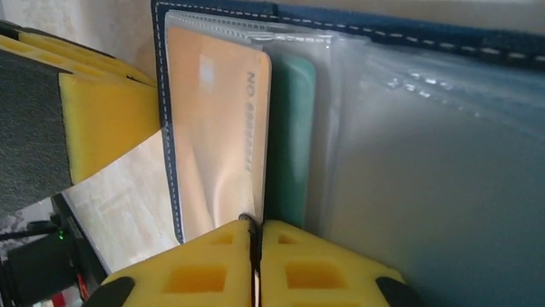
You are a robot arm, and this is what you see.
- sideways + vertical offset from gripper axis to the teal credit card located at [292, 73]
Answer in millimeters. Roughly is fine.
- 8 mm to the right and 43 mm up, roughly.
- How far the fingers are from the orange credit card located at [219, 77] (millimeters)? Roughly is fine.
- About 44 mm straight-line.
- What is the vertical displacement of the navy-blue bifold card holder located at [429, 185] from the gripper axis in the end effector's frame (millimeters)? Roughly is fine.
- Shift 32 mm up to line up.
- what's the forward distance to the teal credit card located at [292, 73] from the fingertips along the tool axis
Answer in millimeters. Roughly is fine.
- Looks like 9 mm.
- What depth would a depth sensor at the camera report for the navy-blue bifold card holder (millimeters)? Roughly is fine.
- 63 mm or so.
